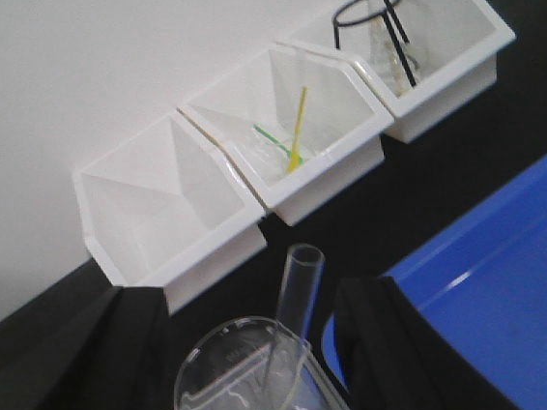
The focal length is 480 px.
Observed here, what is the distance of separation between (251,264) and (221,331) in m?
0.193

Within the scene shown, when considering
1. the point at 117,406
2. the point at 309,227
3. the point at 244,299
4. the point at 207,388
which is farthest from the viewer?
the point at 309,227

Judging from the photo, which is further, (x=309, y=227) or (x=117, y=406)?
(x=309, y=227)

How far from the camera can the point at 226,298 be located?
471mm

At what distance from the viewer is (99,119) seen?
57.7 cm

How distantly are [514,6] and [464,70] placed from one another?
0.256 metres

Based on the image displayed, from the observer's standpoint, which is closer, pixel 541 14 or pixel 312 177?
pixel 312 177

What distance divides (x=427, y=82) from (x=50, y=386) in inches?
18.95

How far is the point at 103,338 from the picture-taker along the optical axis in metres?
0.093

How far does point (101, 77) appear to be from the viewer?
1.837ft

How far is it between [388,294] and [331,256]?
351mm

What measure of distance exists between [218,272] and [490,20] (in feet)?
1.241

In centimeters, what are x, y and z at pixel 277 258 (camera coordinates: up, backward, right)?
(-5.4, -48.3, 0.4)

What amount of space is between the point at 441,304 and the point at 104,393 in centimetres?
32.8

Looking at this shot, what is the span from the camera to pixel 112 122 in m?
0.586

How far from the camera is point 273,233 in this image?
0.514 meters

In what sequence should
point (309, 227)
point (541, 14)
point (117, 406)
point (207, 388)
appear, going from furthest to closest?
1. point (541, 14)
2. point (309, 227)
3. point (207, 388)
4. point (117, 406)

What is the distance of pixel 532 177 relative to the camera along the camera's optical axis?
1.249 ft

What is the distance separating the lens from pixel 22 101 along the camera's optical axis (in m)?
0.532

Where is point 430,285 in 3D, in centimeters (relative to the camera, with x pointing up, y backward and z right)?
(-6.0, -36.7, 11.7)

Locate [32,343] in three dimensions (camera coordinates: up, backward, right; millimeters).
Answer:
(-163, -553, -283)

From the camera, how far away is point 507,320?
338mm

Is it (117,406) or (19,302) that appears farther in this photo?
(19,302)
